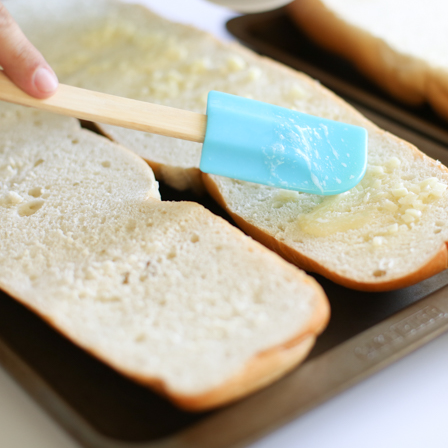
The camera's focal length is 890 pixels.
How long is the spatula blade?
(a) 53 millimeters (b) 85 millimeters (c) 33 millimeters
b
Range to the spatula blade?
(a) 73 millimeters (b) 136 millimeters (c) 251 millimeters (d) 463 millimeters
d
